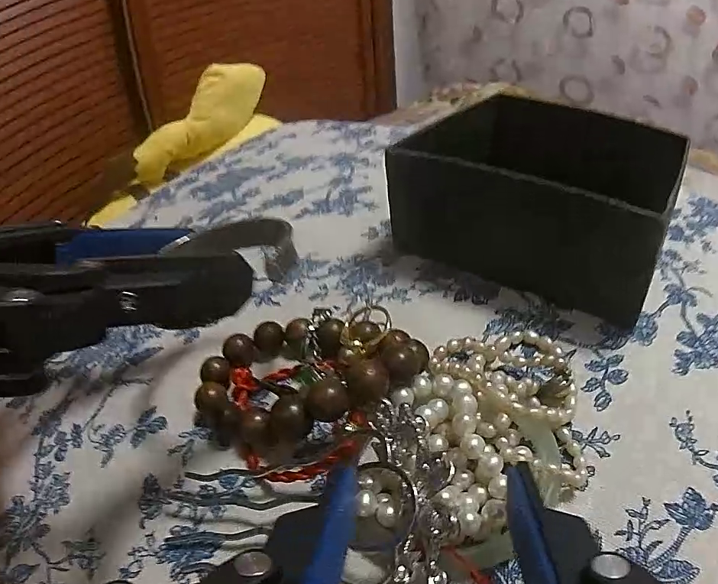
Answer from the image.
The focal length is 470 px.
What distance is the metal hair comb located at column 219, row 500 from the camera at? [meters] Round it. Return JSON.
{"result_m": 0.15}
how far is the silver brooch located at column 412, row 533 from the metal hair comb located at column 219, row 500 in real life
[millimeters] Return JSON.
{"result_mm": 72}
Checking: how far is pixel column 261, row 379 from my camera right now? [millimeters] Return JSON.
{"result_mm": 185}
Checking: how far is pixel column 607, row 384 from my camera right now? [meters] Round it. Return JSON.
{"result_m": 0.16}
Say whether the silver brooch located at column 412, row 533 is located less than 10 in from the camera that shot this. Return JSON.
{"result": true}
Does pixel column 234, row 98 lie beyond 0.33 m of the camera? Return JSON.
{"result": true}
